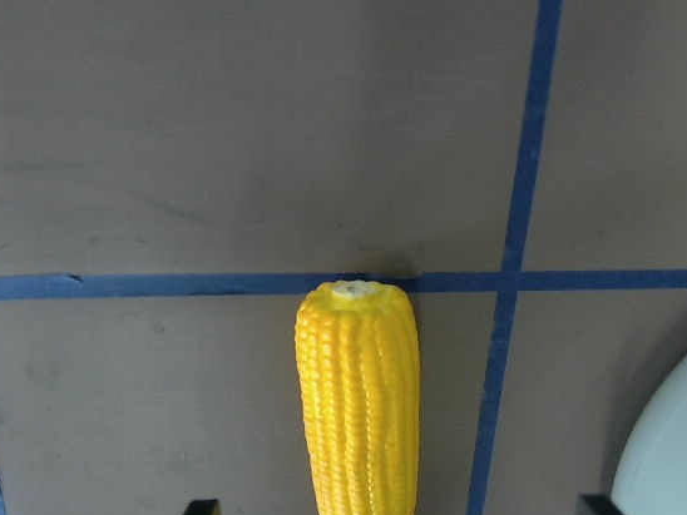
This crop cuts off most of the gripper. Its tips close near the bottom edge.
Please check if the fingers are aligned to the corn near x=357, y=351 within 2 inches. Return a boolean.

true

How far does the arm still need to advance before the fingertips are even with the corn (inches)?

approximately 2.5 inches

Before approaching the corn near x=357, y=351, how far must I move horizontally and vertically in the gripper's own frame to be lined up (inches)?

left by 0.3 inches / up by 1.3 inches

